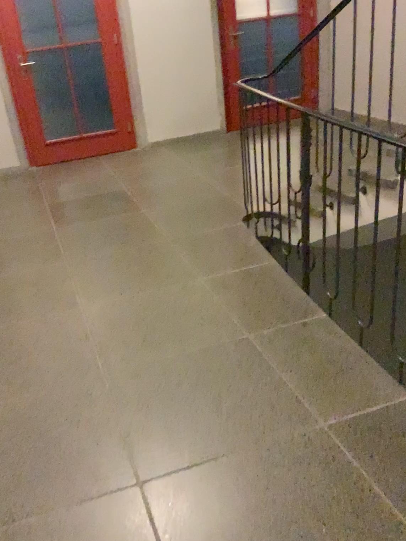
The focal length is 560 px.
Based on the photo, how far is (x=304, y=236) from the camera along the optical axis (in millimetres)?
2768

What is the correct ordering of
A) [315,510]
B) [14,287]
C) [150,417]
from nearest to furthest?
1. [315,510]
2. [150,417]
3. [14,287]

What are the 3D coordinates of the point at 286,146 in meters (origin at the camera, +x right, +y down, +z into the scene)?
(0.45, -0.67, 3.06)

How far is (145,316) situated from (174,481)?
1.13m

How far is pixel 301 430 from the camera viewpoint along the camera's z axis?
6.61 ft

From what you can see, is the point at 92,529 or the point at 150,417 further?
the point at 150,417

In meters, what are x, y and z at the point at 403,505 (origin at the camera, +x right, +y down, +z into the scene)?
(0.60, 0.70, 1.69)

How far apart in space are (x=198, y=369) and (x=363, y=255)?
84cm

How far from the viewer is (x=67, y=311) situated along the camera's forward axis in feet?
9.77

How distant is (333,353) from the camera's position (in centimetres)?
242

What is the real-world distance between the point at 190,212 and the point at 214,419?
92.5 inches

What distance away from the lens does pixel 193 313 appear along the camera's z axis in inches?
112

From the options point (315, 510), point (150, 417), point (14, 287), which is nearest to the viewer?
point (315, 510)

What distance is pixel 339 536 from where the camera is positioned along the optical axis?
1.60 metres

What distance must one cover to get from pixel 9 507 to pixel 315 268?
171 cm

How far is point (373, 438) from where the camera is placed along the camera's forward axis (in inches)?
76.7

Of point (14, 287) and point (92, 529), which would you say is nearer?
point (92, 529)

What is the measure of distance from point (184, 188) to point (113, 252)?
1.35 meters

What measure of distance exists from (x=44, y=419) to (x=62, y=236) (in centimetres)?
202

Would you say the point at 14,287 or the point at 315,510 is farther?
the point at 14,287

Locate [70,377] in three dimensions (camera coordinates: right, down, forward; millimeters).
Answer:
(-580, 469, 2444)

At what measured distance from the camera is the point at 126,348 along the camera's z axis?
2.61 meters

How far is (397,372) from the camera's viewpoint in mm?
2205
